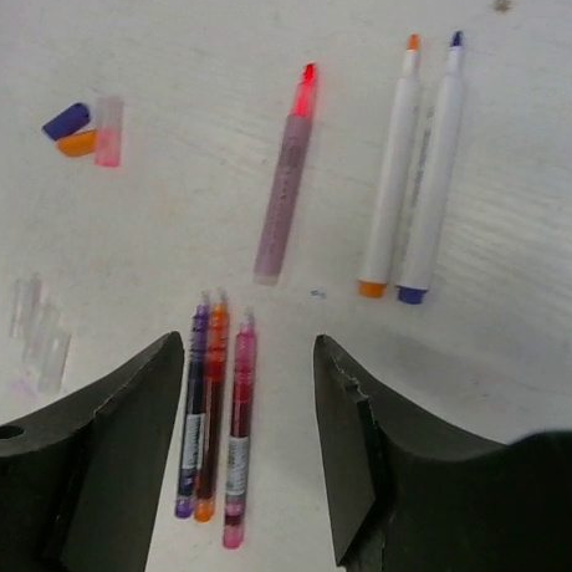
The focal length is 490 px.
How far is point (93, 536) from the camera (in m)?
0.08
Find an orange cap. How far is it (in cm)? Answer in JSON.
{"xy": [77, 144], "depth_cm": 29.5}
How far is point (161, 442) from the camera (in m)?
0.12
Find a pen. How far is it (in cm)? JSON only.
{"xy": [432, 200], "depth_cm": 20.5}
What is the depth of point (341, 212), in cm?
22.6
